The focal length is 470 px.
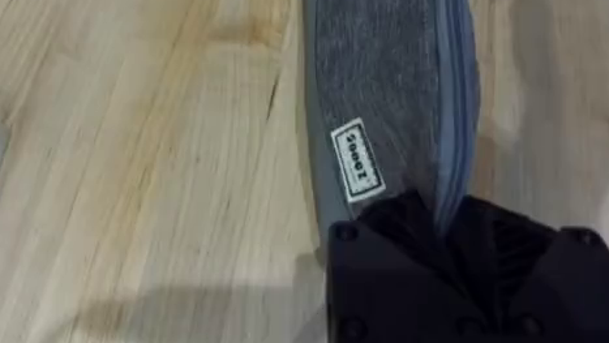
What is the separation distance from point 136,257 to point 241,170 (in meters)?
0.071

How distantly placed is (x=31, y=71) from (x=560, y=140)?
31.8cm

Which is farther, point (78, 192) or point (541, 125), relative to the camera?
point (541, 125)

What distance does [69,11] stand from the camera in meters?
0.298

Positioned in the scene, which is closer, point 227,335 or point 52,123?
point 227,335

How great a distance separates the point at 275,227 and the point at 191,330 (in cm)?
6.6

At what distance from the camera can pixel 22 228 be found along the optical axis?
0.250 m

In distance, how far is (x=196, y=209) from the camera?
25.9 cm

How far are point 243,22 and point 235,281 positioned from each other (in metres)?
0.161

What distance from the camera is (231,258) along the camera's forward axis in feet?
0.822

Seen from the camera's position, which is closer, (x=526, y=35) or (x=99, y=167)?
(x=99, y=167)

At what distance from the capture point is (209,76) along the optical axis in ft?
0.942

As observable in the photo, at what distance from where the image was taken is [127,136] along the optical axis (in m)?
0.271

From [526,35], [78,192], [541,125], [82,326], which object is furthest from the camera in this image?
[526,35]

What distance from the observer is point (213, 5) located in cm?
30.5

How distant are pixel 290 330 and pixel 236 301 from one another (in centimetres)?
3.1

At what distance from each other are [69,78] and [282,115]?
126 mm

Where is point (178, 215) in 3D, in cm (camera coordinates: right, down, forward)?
(-6.8, 2.4, 25.7)

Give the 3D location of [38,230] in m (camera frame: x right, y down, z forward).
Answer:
(-0.137, 0.030, 0.250)

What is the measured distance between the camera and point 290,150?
0.273m

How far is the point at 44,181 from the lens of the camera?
260 millimetres

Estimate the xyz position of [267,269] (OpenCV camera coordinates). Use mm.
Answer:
(-19, 51, 249)

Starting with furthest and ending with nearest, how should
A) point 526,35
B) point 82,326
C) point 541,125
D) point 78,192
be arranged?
point 526,35
point 541,125
point 78,192
point 82,326
